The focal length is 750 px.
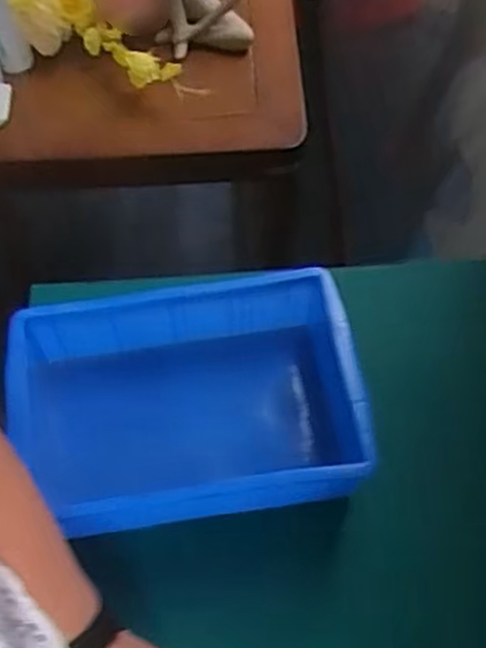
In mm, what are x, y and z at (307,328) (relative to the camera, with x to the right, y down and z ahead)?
(61, 5, 716)

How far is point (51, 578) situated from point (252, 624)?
0.667ft

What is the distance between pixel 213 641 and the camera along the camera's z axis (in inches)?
22.85

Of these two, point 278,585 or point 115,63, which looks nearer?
point 278,585

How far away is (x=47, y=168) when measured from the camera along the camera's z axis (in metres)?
0.957

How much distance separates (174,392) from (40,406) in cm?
12.6

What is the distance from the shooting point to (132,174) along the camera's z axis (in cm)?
94.6

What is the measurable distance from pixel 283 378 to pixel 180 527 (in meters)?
0.170

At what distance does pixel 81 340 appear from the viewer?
70.2cm

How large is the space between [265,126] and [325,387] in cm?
39.1

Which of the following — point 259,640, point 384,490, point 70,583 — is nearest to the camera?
point 70,583

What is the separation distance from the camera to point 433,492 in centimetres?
64.7

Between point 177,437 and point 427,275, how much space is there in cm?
29.6

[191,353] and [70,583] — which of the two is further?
[191,353]

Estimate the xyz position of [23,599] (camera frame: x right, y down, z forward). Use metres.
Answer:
(-0.130, 0.164, 0.426)

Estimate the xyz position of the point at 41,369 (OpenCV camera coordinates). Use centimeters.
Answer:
(-19.2, 4.4, 70.5)

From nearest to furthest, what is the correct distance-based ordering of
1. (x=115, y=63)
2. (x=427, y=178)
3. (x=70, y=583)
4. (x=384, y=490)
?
1. (x=70, y=583)
2. (x=384, y=490)
3. (x=115, y=63)
4. (x=427, y=178)

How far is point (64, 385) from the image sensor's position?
0.705 m

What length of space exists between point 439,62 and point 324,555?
139.4 centimetres

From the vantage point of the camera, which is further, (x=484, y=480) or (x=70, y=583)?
(x=484, y=480)

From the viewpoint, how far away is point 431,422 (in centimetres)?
68.3

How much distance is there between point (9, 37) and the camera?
0.980 meters

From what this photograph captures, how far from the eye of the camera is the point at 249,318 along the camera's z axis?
0.712 m
